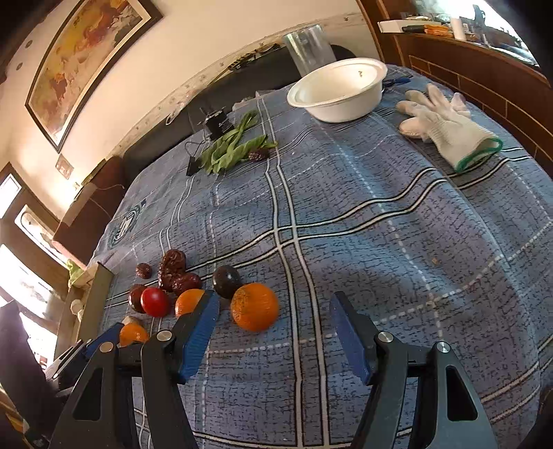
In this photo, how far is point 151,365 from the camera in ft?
0.18

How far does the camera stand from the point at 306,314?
0.416ft

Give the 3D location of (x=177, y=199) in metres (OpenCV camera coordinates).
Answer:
(-0.158, -0.064, 0.323)

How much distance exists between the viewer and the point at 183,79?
1.08 m

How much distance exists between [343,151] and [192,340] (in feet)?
0.67

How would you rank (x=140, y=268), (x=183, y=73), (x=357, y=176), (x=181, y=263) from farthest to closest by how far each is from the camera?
(x=183, y=73) > (x=140, y=268) > (x=181, y=263) > (x=357, y=176)

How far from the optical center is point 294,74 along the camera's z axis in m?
0.91

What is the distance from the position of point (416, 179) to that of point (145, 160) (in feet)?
5.57

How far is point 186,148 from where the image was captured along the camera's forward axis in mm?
520

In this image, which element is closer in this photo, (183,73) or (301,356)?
(301,356)

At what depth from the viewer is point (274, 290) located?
0.484ft

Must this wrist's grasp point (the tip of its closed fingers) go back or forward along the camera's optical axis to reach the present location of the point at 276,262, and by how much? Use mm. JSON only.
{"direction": "forward", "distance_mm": 30}

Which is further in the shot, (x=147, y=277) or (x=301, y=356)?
(x=147, y=277)

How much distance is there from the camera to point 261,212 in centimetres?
19.7

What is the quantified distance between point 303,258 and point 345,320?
0.06m

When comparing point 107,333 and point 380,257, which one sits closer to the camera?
point 380,257

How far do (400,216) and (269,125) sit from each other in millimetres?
293

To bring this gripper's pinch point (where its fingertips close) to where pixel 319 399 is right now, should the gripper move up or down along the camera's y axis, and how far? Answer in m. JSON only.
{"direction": "down", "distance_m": 0.051}

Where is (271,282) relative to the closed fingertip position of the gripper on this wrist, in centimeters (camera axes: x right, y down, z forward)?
(-0.2, -0.4, 2.3)

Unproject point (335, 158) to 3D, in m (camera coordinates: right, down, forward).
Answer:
(0.061, -0.079, 0.191)

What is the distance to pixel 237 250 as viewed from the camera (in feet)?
0.61

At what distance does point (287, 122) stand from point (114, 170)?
182.0 centimetres

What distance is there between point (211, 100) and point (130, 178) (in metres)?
0.96

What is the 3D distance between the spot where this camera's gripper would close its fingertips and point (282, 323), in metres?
0.02

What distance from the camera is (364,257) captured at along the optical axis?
126 mm

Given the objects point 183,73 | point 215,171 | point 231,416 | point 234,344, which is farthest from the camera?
point 183,73

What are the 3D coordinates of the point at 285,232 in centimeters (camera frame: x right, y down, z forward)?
(0.9, -0.5, 16.3)
